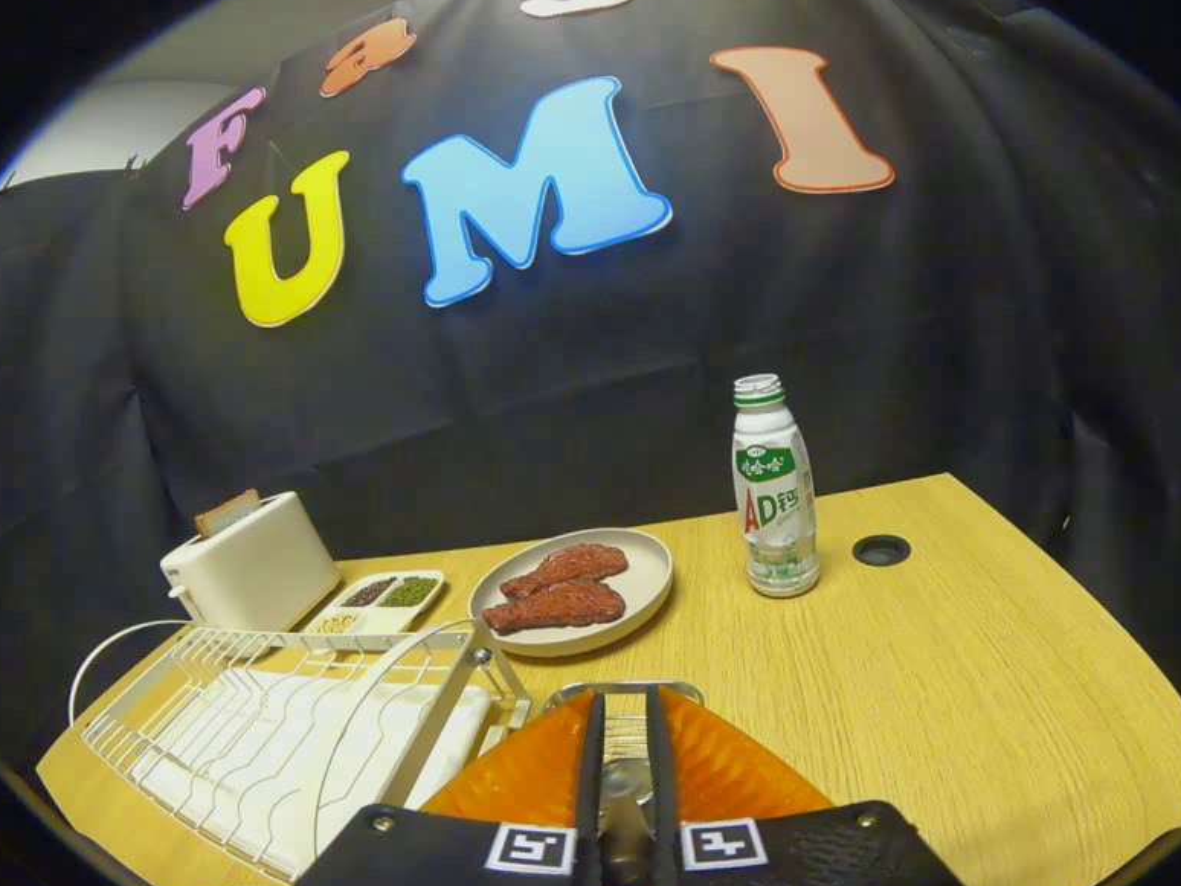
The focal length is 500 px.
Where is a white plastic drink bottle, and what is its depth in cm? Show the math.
Location: (777, 491)
Edges: (736, 491), (813, 480)
Apparent size = √((813 − 736)² + (491 − 480)²) = 78 px
Actual size ≈ 5.8 cm
Depth = focal length × actual size / apparent size = 500 × 5.8 / 78 = 37.2 cm
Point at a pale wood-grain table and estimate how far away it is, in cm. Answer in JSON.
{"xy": [978, 719], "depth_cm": 20.4}
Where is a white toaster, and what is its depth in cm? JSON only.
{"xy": [249, 578], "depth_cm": 45.2}
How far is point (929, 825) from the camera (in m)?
0.15
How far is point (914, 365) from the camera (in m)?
0.49
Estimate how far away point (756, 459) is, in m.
0.34
